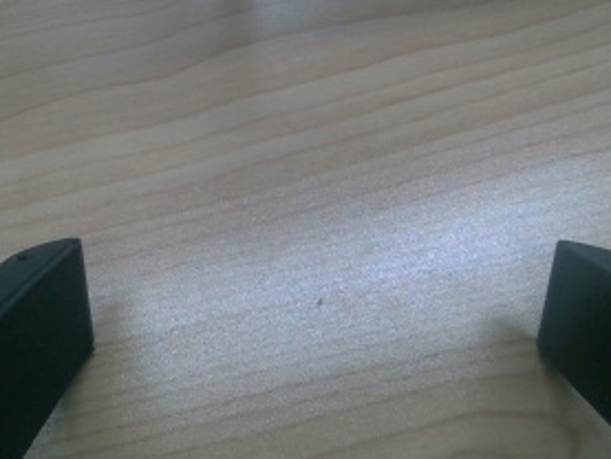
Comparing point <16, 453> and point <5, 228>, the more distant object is point <5, 228>.
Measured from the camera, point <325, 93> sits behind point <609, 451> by 3cm.
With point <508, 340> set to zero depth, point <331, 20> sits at 4cm.
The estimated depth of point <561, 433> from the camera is 10cm.
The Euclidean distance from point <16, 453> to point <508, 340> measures 9cm.
